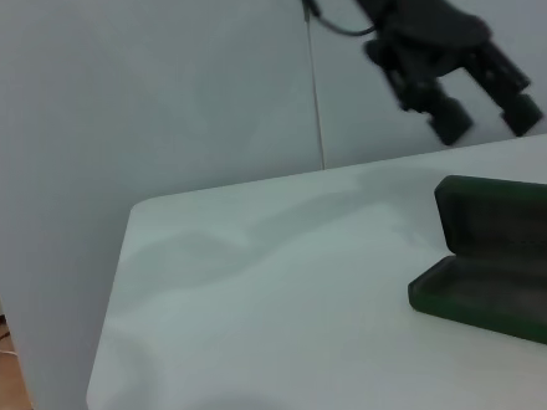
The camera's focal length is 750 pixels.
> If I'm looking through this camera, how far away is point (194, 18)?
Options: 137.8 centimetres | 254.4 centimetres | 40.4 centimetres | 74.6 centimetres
74.6 centimetres
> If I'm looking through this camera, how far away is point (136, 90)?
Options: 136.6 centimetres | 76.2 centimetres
76.2 centimetres
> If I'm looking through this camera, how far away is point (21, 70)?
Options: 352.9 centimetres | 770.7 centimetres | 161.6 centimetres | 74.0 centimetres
74.0 centimetres
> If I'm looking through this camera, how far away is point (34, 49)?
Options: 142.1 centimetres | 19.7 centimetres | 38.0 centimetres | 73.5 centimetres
73.5 centimetres
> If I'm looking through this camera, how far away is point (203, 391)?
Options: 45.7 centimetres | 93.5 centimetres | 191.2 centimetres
45.7 centimetres
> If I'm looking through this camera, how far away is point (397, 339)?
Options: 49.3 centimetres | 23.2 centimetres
49.3 centimetres
